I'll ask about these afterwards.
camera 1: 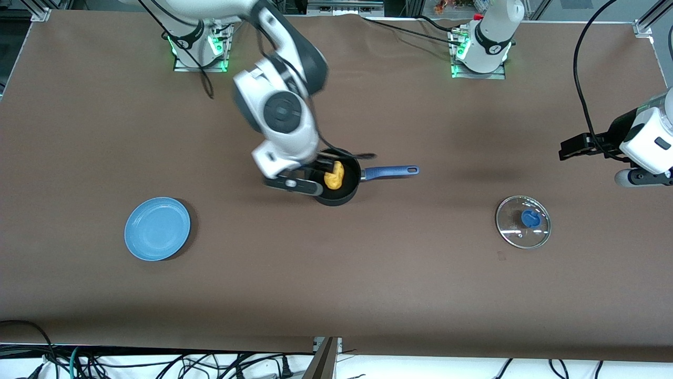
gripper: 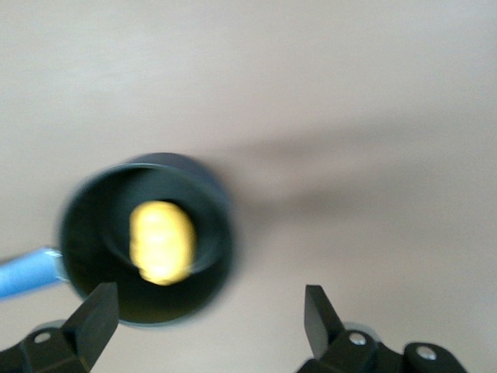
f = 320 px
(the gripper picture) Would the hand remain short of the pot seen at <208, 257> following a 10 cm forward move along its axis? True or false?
true
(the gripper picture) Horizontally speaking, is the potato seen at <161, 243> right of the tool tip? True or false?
false
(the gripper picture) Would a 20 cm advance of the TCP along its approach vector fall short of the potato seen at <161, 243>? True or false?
false
